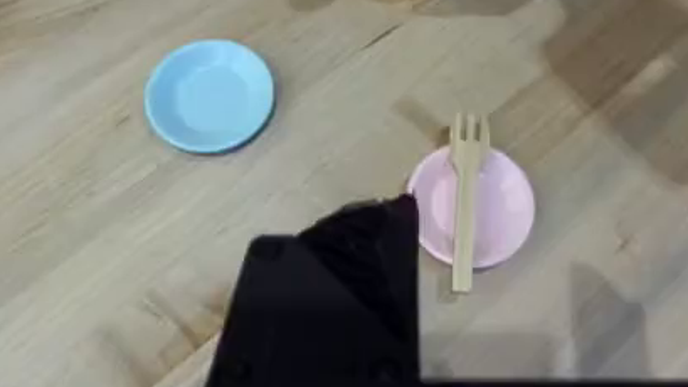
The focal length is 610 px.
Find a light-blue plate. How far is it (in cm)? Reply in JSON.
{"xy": [211, 90], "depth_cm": 39.5}
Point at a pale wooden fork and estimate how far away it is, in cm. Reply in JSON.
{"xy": [468, 135], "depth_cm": 38.4}
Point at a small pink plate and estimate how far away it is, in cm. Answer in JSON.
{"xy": [505, 194], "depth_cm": 38.1}
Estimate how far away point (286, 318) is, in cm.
11.9
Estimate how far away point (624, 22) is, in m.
0.441
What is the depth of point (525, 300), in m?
0.366
